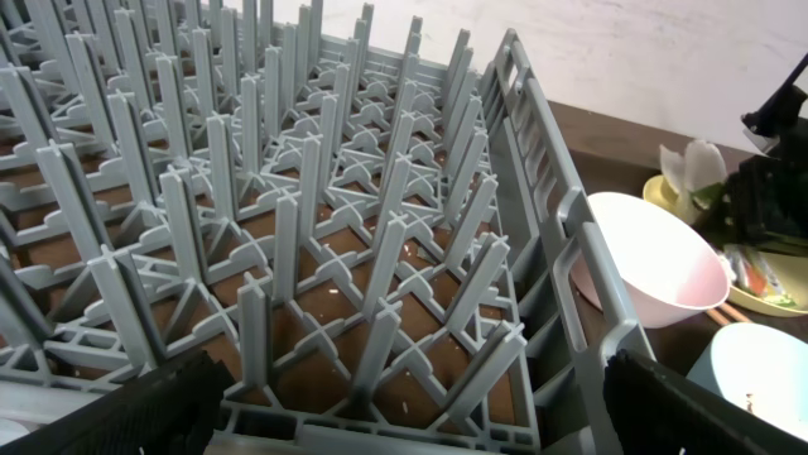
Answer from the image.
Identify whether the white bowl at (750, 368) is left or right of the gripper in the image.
right
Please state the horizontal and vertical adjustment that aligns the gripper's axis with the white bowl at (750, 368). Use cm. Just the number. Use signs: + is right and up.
23.1, -13.2
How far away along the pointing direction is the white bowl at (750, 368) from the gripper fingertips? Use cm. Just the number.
13.3
